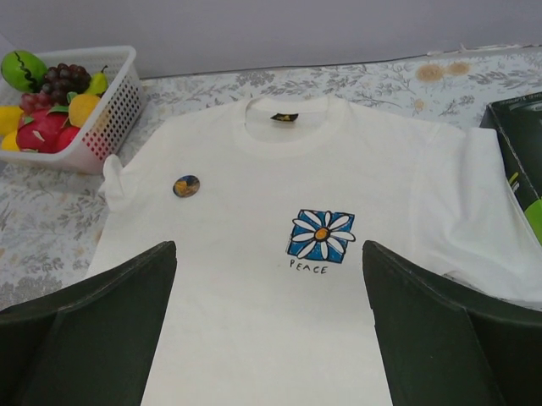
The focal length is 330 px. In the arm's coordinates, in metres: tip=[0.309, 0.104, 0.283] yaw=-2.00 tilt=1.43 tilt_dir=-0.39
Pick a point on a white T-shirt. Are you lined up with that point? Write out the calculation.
White T-shirt: at (268, 323)
Going straight down, the gripper lands at: (340, 345)
Error right in the image ~ -0.083 m
Error up in the image ~ 0.028 m
Image right, in the arm's axes = (cos(yaw), sin(yaw)) = (cos(-2.00), sin(-2.00)) = (-0.416, -0.909)
Image up, in the arm's axes = (-sin(yaw), cos(yaw)) = (0.909, -0.416)
Move = error right * image right + error up * image up = -0.083 * (-0.416, -0.909) + 0.028 * (0.909, -0.416) = (0.060, 0.064) m
Goal = tip + move = (0.309, 0.104) + (0.060, 0.064) = (0.369, 0.168) m
Distance to move = sqrt(0.060**2 + 0.064**2) = 0.088 m
Lined up (within 0.02 m)? 0.088 >= 0.02, so no
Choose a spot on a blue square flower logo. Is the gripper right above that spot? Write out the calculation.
Blue square flower logo: at (320, 236)
Going straight down, the gripper lands at: (340, 345)
Error right in the image ~ -0.012 m
Error up in the image ~ 0.133 m
Image right, in the arm's axes = (cos(yaw), sin(yaw)) = (cos(-2.00), sin(-2.00)) = (-0.416, -0.909)
Image up, in the arm's axes = (-sin(yaw), cos(yaw)) = (0.909, -0.416)
Move = error right * image right + error up * image up = -0.012 * (-0.416, -0.909) + 0.133 * (0.909, -0.416) = (0.126, -0.044) m
Goal = tip + move = (0.309, 0.104) + (0.126, -0.044) = (0.435, 0.060) m
Distance to move = sqrt(0.126**2 + (-0.044)**2) = 0.133 m
Lined up (within 0.02 m)? 0.133 >= 0.02, so no
